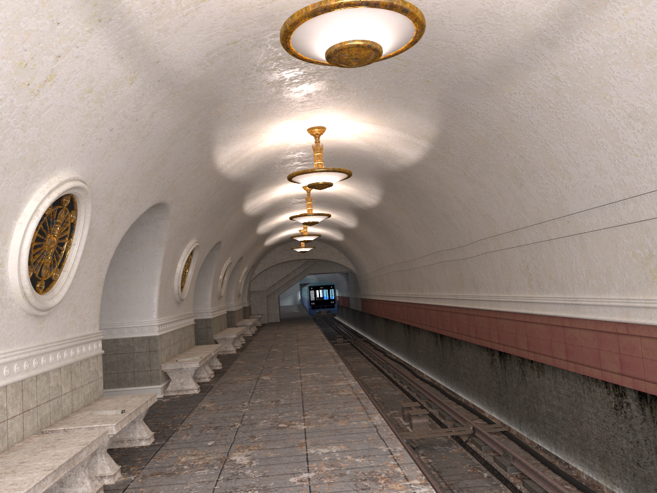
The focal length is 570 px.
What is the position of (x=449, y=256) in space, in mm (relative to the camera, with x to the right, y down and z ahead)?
(2495, 205, 11736)

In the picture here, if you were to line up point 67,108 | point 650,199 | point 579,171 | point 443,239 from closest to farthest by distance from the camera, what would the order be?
point 67,108
point 650,199
point 579,171
point 443,239

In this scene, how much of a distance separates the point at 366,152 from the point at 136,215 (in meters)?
4.51

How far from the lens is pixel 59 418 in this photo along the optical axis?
518cm

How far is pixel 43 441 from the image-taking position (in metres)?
4.36

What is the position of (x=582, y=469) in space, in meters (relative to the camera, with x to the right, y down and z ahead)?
(3.21, 2.82, 7.19)

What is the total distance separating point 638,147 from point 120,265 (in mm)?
7308

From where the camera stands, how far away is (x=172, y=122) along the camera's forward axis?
238 inches

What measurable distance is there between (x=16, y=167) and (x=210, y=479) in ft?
9.48

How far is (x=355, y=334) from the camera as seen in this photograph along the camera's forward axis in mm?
30853

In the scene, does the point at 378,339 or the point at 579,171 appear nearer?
the point at 579,171

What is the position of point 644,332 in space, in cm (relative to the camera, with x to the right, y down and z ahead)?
(309, 84, 556)

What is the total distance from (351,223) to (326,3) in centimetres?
1520

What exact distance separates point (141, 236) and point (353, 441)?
15.9 feet

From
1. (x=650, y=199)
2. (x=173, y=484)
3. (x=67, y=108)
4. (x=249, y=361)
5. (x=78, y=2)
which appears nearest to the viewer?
(x=78, y=2)

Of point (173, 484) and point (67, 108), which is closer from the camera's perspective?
point (67, 108)

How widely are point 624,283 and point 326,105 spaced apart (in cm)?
428

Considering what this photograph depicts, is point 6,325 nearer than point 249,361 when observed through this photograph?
Yes

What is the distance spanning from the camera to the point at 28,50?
3414 millimetres

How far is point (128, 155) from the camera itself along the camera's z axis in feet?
18.7

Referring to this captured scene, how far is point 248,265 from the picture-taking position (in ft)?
76.8

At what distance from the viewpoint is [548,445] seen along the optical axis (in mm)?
8119

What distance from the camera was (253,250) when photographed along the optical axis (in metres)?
21.7
